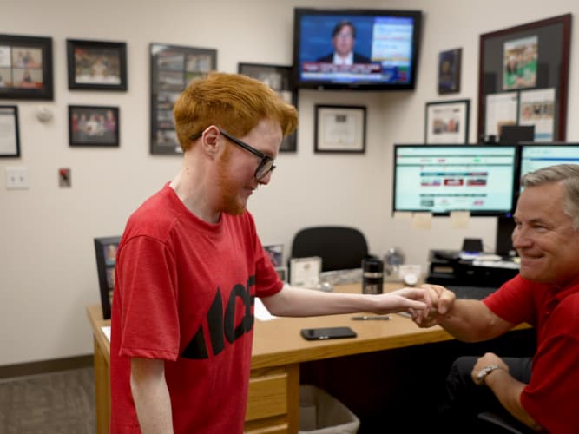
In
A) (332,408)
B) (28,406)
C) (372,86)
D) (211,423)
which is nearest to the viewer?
(211,423)

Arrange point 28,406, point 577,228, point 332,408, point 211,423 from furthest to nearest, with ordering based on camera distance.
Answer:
point 28,406 → point 332,408 → point 577,228 → point 211,423

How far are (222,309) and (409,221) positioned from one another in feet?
10.2

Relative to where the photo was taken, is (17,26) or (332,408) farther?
(17,26)

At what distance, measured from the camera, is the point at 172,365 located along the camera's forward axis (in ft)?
3.72

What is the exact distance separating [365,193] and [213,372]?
3348mm

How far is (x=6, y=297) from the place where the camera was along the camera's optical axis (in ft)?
10.9

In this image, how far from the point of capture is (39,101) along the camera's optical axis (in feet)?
10.8

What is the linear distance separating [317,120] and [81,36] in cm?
169

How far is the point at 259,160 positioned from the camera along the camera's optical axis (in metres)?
1.14

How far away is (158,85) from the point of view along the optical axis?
3.59 meters

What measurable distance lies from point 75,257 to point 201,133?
8.77 ft

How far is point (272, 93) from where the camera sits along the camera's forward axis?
1149 mm

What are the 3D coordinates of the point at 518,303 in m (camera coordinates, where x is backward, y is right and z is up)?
(-1.79, 0.72, -0.27)

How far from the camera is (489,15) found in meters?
3.41

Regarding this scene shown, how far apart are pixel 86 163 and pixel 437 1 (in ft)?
8.28

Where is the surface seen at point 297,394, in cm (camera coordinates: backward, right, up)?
(-184, 3, -58)

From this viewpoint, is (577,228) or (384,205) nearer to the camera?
(577,228)

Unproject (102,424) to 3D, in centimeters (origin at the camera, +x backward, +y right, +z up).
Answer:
(-204, -68, -76)

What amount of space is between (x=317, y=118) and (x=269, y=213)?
2.59 feet

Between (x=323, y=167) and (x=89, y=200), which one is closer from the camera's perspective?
(x=89, y=200)

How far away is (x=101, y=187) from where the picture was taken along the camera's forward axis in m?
3.51

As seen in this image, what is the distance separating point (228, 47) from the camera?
378cm
